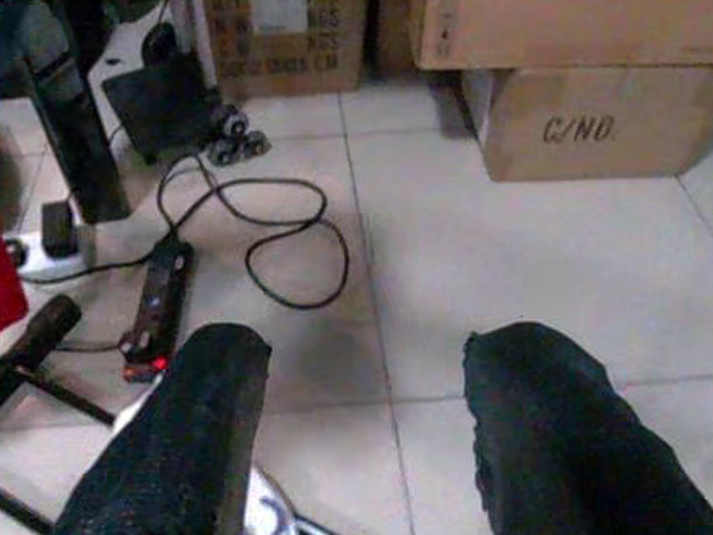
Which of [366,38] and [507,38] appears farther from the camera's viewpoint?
[366,38]

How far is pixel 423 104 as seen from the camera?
1.142 m

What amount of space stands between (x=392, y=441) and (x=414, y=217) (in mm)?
357

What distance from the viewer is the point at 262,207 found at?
0.995 m

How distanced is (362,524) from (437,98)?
2.453 ft

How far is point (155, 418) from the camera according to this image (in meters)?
0.071

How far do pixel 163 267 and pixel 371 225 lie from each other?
1.008 ft

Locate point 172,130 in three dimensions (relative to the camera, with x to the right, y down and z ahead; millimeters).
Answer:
(-291, -216, 1016)

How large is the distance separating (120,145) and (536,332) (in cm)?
111.5

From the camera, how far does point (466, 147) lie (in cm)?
107.7

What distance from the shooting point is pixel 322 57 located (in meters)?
1.087

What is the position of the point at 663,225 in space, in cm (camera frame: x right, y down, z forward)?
(44.5, -6.1, 97.0)

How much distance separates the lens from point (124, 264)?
927 mm

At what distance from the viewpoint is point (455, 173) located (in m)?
1.039

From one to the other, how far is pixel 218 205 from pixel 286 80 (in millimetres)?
267

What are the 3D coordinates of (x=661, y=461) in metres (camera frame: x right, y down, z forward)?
(0.032, 0.020, 0.069)

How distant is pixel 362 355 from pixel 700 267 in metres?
0.488

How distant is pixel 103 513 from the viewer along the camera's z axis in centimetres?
5.8

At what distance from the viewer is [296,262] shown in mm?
927
